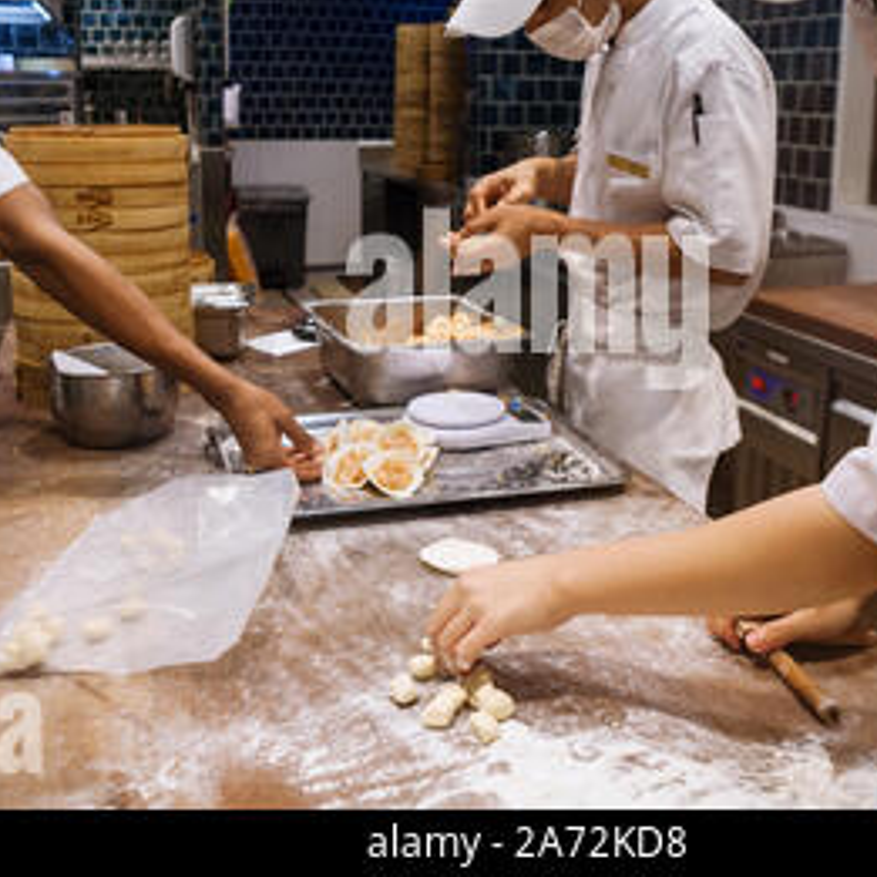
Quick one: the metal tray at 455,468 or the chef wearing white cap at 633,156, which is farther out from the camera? It would be the chef wearing white cap.
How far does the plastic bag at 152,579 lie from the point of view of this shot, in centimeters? Depth: 147.2 centimeters.
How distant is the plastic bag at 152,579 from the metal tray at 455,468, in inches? 18.5 inches
